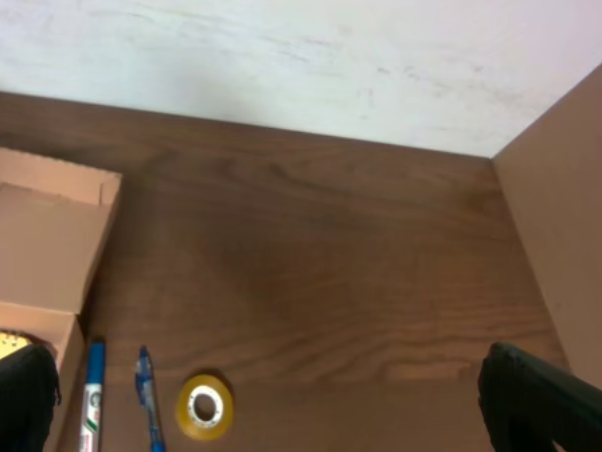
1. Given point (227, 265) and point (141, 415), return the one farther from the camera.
Point (227, 265) is further.
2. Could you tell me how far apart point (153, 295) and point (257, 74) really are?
Just about 29.9cm.
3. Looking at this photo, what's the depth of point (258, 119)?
I'd estimate 61.8cm.
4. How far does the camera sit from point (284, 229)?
Around 55.6cm.
